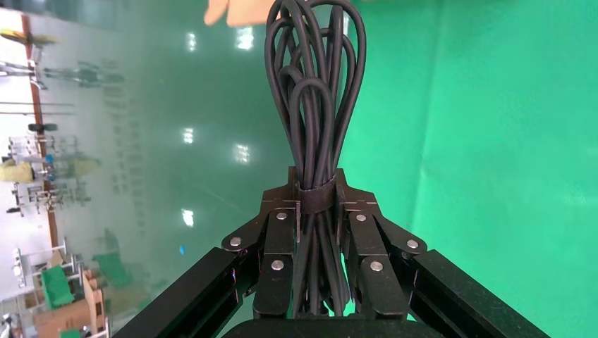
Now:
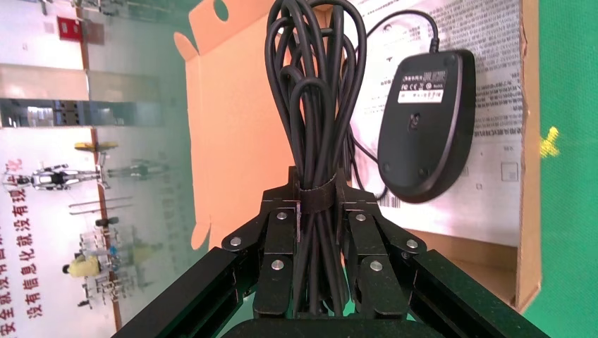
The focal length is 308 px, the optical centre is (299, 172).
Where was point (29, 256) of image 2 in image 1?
out of view
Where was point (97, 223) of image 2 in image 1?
[30, 127]
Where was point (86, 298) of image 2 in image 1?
[16, 205]
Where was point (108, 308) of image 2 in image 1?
[43, 218]
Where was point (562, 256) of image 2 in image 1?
out of view
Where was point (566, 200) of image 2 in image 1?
out of view
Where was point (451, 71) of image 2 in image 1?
out of view
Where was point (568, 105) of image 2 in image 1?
out of view
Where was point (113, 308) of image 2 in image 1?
[48, 218]
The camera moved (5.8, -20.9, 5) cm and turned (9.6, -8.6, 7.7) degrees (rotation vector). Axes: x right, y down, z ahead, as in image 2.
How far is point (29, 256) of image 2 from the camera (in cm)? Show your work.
Same point in image 1: out of view, so can't triangulate
Depth ≈ 429.9 cm
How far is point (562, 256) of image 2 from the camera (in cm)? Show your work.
Same point in image 1: out of view, so can't triangulate
Depth ≈ 17.5 cm
